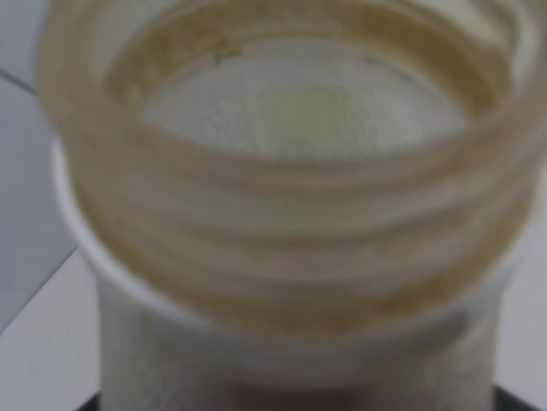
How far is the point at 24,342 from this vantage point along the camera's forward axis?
43.8 cm

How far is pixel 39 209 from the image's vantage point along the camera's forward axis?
1.470 ft

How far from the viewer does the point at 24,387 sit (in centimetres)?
40.9

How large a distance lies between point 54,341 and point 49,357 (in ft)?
0.040

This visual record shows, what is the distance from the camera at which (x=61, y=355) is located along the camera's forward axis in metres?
0.393

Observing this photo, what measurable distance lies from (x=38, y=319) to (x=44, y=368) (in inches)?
2.01

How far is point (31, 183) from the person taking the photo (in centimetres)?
42.6

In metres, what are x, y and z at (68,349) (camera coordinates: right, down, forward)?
(-0.151, 0.109, 0.389)

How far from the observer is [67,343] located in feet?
1.293

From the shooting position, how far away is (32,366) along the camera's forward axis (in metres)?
0.415

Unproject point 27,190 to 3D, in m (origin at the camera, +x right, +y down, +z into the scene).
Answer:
(-0.200, -0.010, 0.429)

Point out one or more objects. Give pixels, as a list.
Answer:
- bottle (291, 214)

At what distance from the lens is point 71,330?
1.302 ft
